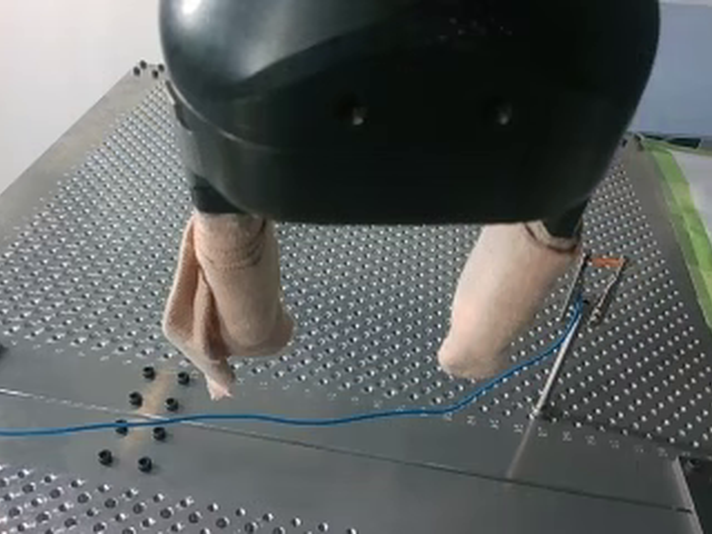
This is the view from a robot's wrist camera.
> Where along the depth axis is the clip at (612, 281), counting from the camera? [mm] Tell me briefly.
506 millimeters.
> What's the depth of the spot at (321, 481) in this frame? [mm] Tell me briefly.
Around 504 millimeters.
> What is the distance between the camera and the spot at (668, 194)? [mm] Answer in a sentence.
It's about 946 millimeters away.
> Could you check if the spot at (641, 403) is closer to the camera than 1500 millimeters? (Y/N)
Y
